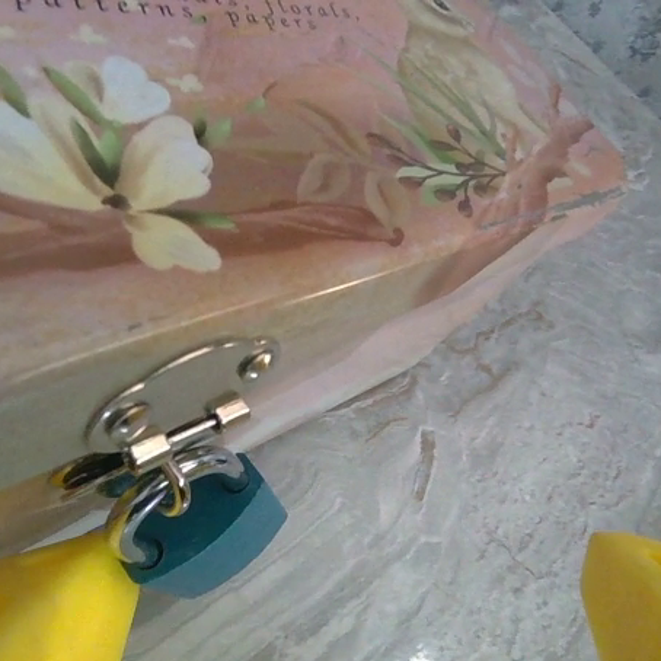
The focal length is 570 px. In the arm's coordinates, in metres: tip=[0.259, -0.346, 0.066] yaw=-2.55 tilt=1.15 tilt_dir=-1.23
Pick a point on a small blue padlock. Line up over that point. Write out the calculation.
Small blue padlock: pixel (210, 524)
Spot straight below the gripper: (254, 620)
Offset right in the image: about -0.025 m
Offset up in the image: about 0.004 m
Image right, in the arm's axes = (cos(yaw), sin(yaw)) = (cos(-2.55), sin(-2.55)) = (-0.830, -0.558)
Image up, in the arm's axes = (-sin(yaw), cos(yaw)) = (0.558, -0.830)
Move = offset right * image right + offset up * image up = -0.025 * (-0.830, -0.558) + 0.004 * (0.558, -0.830) = (0.023, 0.011) m
Target = tip + move = (0.259, -0.346) + (0.023, 0.011) = (0.282, -0.335) m
Length of the move = sqrt(0.023^2 + 0.011^2) = 0.025 m
Lined up to begin with (within 0.02 m)? 0.025 >= 0.02, so no
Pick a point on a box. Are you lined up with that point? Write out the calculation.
Box: pixel (242, 175)
Spot straight below the gripper: (254, 620)
Offset right in the image: about -0.038 m
Offset up in the image: about 0.033 m
Image right, in the arm's axes = (cos(yaw), sin(yaw)) = (cos(-2.55), sin(-2.55)) = (-0.830, -0.558)
Image up, in the arm's axes = (-sin(yaw), cos(yaw)) = (0.558, -0.830)
Move = offset right * image right + offset up * image up = -0.038 * (-0.830, -0.558) + 0.033 * (0.558, -0.830) = (0.050, -0.006) m
Target = tip + move = (0.259, -0.346) + (0.050, -0.006) = (0.309, -0.352) m
Length of the move = sqrt(0.050^2 + (-0.006)^2) = 0.050 m
Lined up (within 0.02 m)? 0.050 >= 0.02, so no
